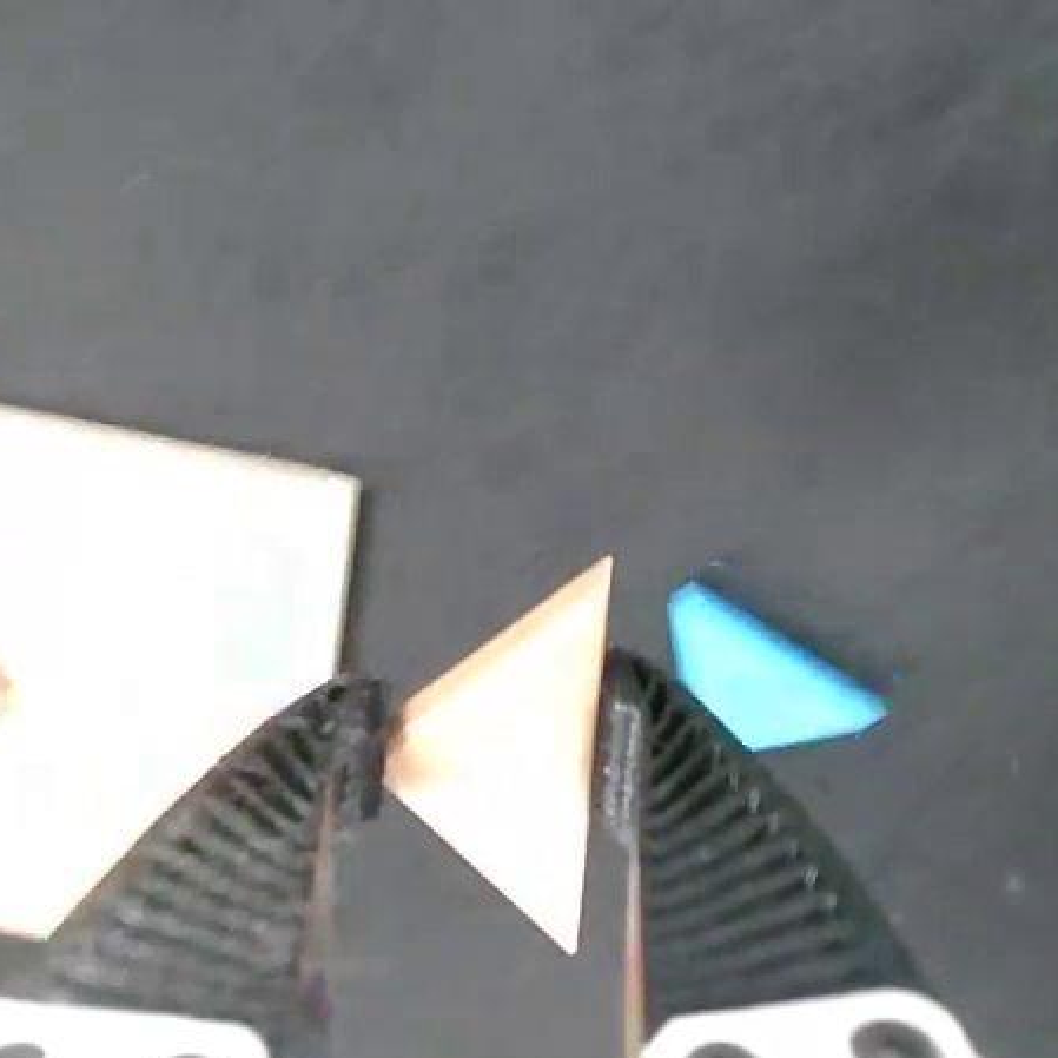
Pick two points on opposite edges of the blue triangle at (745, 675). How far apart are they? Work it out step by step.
Real size ≈ 4.0 cm
Edge pixels: (667, 622), (836, 737)
Size in pixels = √((836 - 667)² + (737 - 622)²) = 204 px
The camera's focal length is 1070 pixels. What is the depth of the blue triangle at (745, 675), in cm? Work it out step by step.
Depth = focal length · real size / size in pixels = 1070 · 4.0 / 204 = 21.0 cm
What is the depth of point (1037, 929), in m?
0.240
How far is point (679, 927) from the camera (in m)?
0.088
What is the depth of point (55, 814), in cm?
23.5
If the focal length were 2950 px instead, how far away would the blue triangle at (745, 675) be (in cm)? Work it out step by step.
Depth = focal length · real size / size in pixels = 2950 · 4.0 / 204 = 57.8 cm
